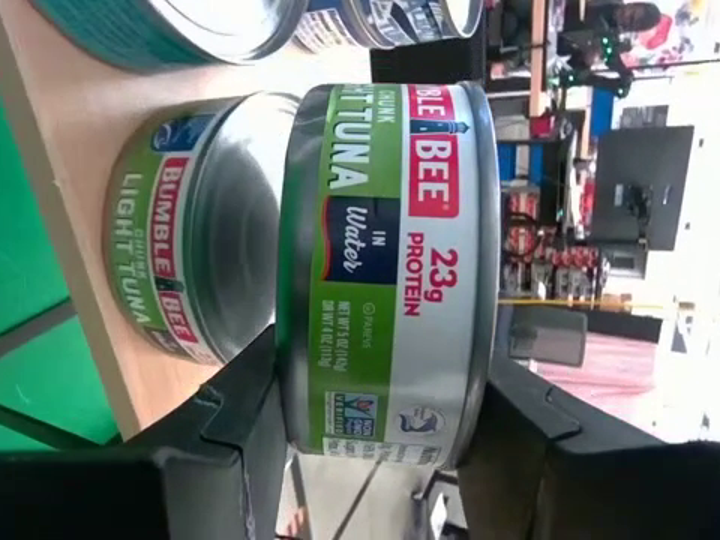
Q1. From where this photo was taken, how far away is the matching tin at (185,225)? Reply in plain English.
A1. In this image, the depth of the matching tin at (185,225) is roughly 11.0 cm.

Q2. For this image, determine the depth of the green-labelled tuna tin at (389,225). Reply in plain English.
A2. The green-labelled tuna tin at (389,225) lies at roughly 7.6 cm from the camera.

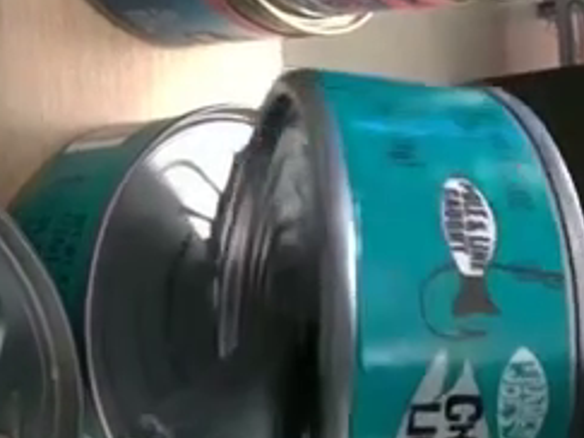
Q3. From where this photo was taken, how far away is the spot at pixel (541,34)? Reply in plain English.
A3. In this image, the depth of the spot at pixel (541,34) is roughly 325.8 cm.

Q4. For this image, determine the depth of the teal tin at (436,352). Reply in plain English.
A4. The teal tin at (436,352) lies at roughly 8.5 cm from the camera.

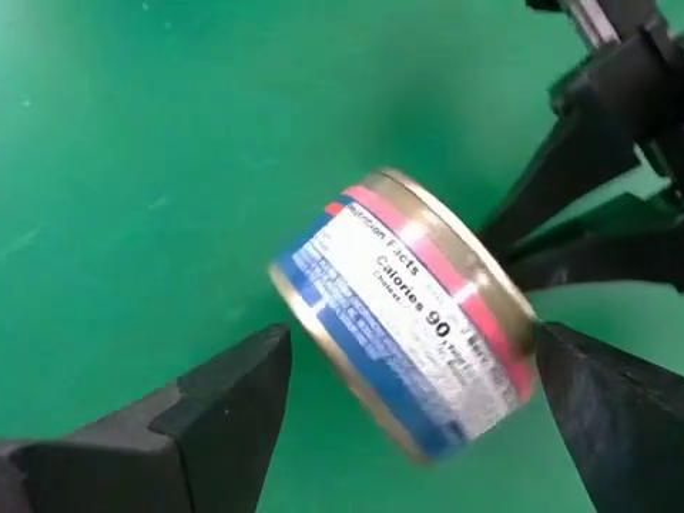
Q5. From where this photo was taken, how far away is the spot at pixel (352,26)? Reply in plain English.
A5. In this image, the depth of the spot at pixel (352,26) is roughly 19.6 cm.

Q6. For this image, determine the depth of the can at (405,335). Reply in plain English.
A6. The can at (405,335) lies at roughly 10.2 cm from the camera.

